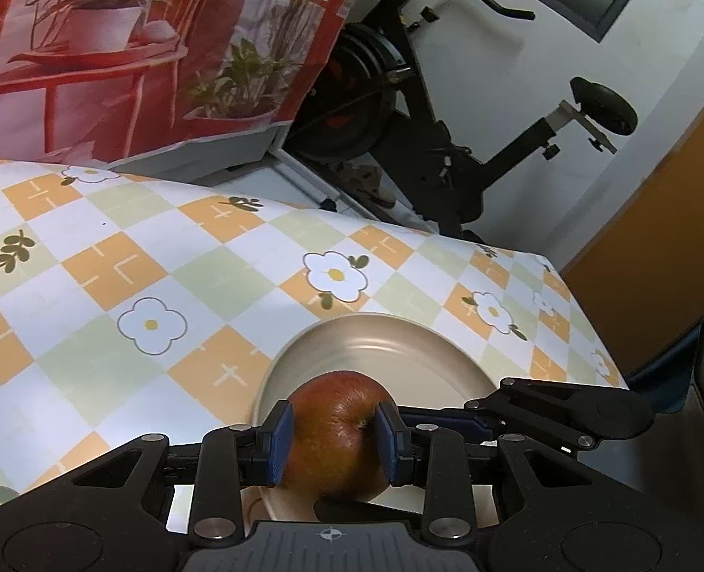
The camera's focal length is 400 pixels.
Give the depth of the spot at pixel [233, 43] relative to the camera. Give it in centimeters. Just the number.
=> 74.6
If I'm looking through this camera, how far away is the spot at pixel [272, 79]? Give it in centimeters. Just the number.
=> 94.8
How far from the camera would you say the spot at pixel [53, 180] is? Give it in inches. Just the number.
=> 10.1
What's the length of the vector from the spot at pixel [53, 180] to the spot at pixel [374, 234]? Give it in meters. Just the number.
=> 0.308
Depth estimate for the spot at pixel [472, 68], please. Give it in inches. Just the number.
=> 46.8
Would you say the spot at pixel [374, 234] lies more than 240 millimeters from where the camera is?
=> Yes
